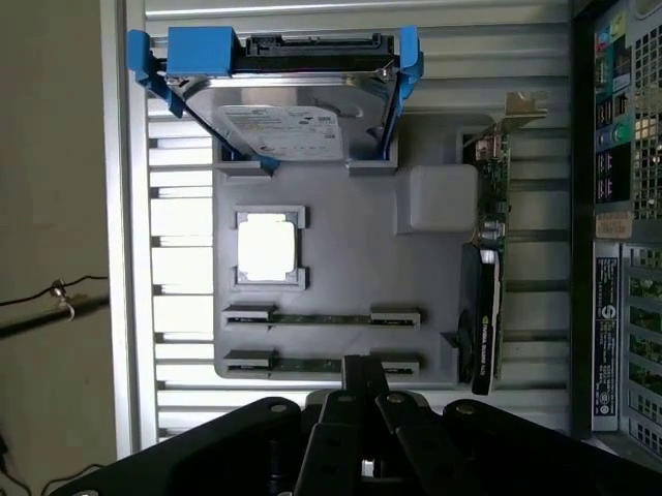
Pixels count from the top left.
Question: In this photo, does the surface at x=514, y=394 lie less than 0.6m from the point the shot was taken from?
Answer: yep

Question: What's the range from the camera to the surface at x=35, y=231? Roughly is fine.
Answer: approx. 1.28m

